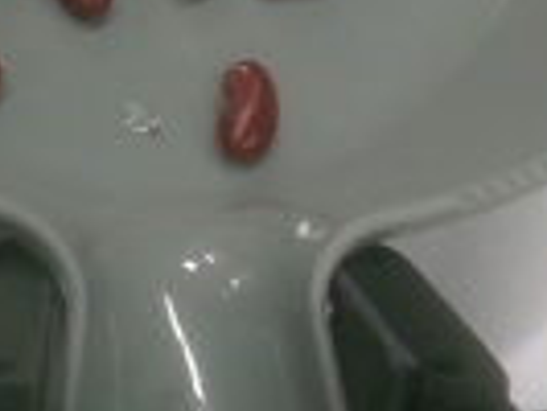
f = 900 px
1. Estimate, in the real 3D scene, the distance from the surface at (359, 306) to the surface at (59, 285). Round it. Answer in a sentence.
The surface at (59, 285) lies at a distance from the surface at (359, 306) of about 3 cm.
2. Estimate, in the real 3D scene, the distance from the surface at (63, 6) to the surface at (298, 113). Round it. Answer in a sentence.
The surface at (298, 113) lies at a distance from the surface at (63, 6) of about 4 cm.
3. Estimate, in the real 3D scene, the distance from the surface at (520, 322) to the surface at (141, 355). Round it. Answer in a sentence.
The surface at (141, 355) lies at a distance from the surface at (520, 322) of about 9 cm.
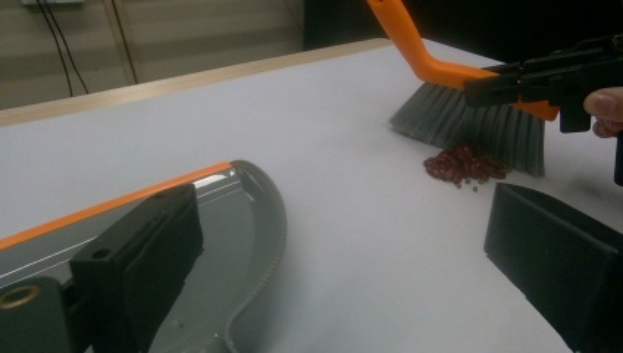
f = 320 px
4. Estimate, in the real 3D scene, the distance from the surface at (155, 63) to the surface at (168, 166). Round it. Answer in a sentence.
The surface at (168, 166) lies at a distance from the surface at (155, 63) of about 131 cm.
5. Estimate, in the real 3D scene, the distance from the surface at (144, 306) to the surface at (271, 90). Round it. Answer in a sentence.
The surface at (271, 90) lies at a distance from the surface at (144, 306) of about 36 cm.
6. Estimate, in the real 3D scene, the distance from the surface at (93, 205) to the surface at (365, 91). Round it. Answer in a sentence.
The surface at (365, 91) lies at a distance from the surface at (93, 205) of about 32 cm.
